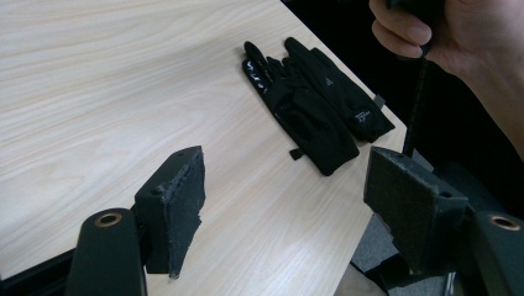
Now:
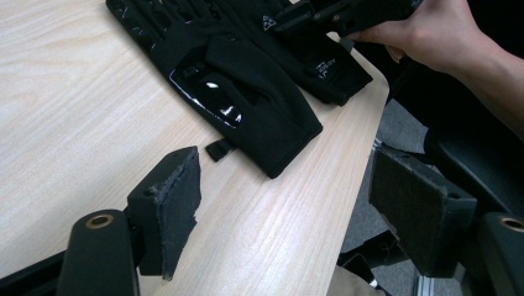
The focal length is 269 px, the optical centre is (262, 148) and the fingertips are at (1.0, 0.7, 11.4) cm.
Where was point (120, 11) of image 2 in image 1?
[249, 69]
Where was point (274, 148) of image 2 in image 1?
[329, 158]
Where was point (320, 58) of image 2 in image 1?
[361, 109]
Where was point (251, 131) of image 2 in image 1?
[316, 146]
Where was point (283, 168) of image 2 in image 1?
[333, 171]
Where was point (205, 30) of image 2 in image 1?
[292, 84]
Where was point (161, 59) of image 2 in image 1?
[268, 98]
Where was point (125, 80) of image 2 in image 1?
[249, 107]
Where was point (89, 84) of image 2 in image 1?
[233, 107]
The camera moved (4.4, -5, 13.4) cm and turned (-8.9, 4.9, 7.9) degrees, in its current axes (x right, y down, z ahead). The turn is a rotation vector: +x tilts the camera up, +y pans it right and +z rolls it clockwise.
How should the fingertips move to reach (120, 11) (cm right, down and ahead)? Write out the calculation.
Match in image 1: (249, 69)
Lens distortion: small
With the camera's turn undone = (249, 69) rotated by (8.9, -4.9, -7.9) degrees = (210, 25)
Shift in x = 210 - 120 = 90 px
Pixels from centre = 210 - 262 = -52 px
Depth = (focal length × move right - pixels from centre × move ahead) / shift = (269 × 4.4 - (-52) × 13.4) / 90 = (1183.6 - (-696.8)) / 90 = 1880.4 / 90 = 20.9 cm
Right of the camera = (x - centre x) × depth / focal length = (120 - 262) × 20.9 / 269 = -11.0 cm
Down from the camera = (y - centre y) × depth / focal length = (11 - 148) × 20.9 / 269 = -10.6 cm
Offset = (right, down, depth) - fingertips = (-11.0, -10.6, 20.9) - (1.0, 0.7, 11.4) = (-12.0, -11.3, 9.5) cm
Between the fingers? no
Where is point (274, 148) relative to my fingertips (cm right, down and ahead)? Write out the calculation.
Match in image 1: (329, 158)
Lens distortion: small
With the camera's turn undone = (329, 158) rotated by (8.9, -4.9, -7.9) degrees = (303, 109)
Shift in y = 109 - 148 = -39 px
Pixels from centre = 109 - 148 = -39 px
Depth = (focal length × move down - pixels from centre × move ahead) / shift = (269 × (-5) - (-39) × 13.4) / (-39) = (-1345 - (-522.6)) / (-39) = -822.4 / (-39) = 21.1 cm
Right of the camera = (x - centre x) × depth / focal length = (274 - 262) × 21.1 / 269 = 0.9 cm
Down from the camera = (y - centre y) × depth / focal length = (148 - 148) × 21.1 / 269 = 0.0 cm
Offset = (right, down, depth) - fingertips = (0.9, 0.0, 21.1) - (1.0, 0.7, 11.4) = (-0.1, -0.7, 9.7) cm
Between the fingers? no
